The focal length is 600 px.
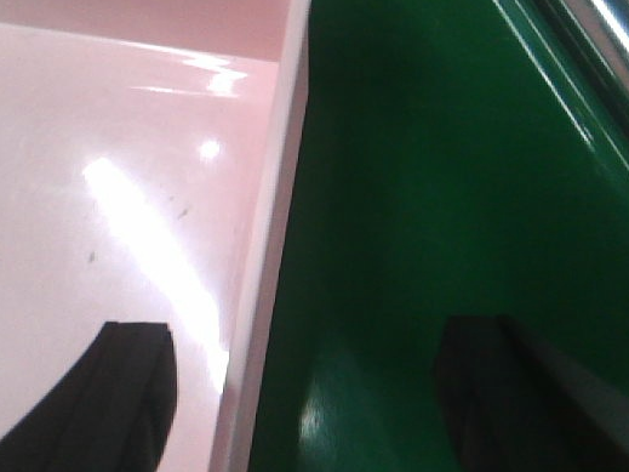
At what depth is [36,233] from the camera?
233mm

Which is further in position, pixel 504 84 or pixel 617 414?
pixel 504 84

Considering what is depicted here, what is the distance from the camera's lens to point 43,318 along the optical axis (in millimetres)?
228

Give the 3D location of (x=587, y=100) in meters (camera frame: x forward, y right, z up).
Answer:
(0.247, 0.112, 0.056)

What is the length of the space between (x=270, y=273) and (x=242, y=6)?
0.103m

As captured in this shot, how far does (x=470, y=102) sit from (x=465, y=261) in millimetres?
65

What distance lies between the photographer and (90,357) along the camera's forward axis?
98 mm

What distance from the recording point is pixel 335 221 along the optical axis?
258 millimetres

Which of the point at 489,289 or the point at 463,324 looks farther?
the point at 489,289

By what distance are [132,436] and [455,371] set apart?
0.054 m

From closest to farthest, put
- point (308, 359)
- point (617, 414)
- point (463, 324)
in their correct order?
1. point (617, 414)
2. point (463, 324)
3. point (308, 359)

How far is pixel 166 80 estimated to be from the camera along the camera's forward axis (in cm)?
24.8

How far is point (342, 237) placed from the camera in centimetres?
25.7

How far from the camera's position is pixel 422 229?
238 millimetres

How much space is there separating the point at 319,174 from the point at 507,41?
97 millimetres

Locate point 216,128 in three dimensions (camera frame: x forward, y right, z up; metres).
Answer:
(0.249, -0.041, 0.045)

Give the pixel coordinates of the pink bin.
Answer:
(63, 172)

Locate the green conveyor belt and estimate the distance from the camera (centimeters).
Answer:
[427,172], 23.9 centimeters

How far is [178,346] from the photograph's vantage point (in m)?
0.236
